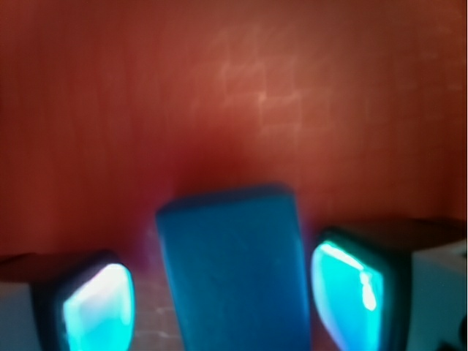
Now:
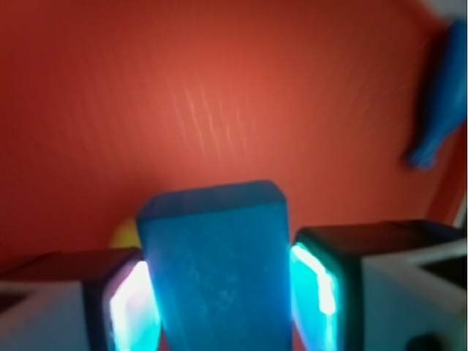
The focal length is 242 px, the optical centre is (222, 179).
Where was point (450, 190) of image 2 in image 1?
out of view
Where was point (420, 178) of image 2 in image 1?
out of view
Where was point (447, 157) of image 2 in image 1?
out of view
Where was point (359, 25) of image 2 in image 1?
out of view
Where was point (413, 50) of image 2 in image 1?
out of view
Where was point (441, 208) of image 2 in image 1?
out of view
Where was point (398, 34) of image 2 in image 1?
out of view
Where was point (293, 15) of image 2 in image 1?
out of view
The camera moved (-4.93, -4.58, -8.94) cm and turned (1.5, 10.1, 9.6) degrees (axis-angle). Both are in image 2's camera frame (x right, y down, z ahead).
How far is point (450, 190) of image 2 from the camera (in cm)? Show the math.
Match in image 1: out of view, so can't triangulate
Depth by eye ≈ 17.8 cm
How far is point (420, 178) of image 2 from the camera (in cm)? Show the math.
Match in image 1: out of view, so can't triangulate
Depth by eye ≈ 18.0 cm
